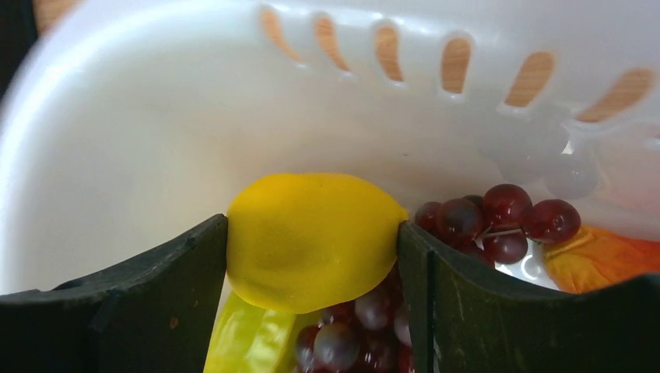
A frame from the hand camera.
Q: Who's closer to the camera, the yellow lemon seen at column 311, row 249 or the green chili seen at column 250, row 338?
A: the yellow lemon
